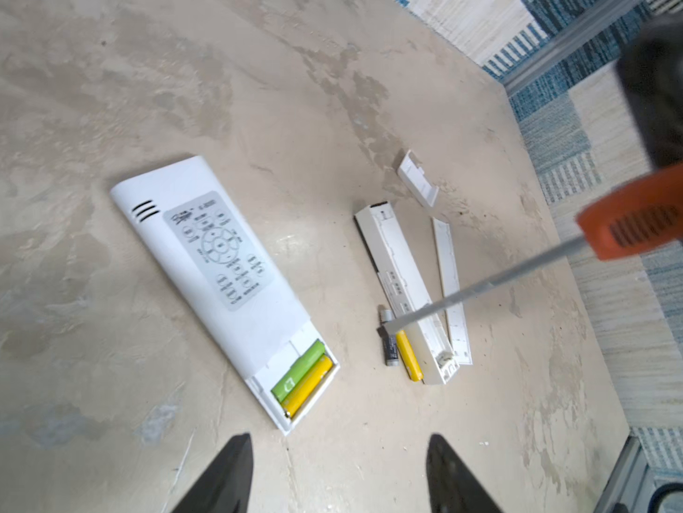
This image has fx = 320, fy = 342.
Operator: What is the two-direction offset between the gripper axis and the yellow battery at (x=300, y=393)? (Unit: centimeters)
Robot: Left: 2.0 centimeters, down: 5.5 centimeters
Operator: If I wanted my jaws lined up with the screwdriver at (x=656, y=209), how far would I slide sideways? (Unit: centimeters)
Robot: Right: 10.4 centimeters
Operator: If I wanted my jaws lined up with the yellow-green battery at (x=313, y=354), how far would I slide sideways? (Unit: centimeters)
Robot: Left: 1.3 centimeters
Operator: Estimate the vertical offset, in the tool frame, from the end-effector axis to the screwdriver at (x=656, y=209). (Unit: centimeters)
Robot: Up: 5.9 centimeters
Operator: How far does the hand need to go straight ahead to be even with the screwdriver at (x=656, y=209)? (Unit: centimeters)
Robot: Approximately 3.6 centimeters
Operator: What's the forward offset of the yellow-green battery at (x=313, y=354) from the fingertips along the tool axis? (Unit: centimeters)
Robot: Approximately 9.4 centimeters
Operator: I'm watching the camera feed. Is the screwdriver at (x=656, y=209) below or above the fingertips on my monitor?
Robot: Above
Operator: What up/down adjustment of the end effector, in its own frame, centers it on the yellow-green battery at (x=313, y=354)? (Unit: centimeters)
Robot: Down: 4.4 centimeters
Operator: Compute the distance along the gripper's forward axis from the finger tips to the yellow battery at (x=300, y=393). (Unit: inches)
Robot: Approximately 2.9 inches
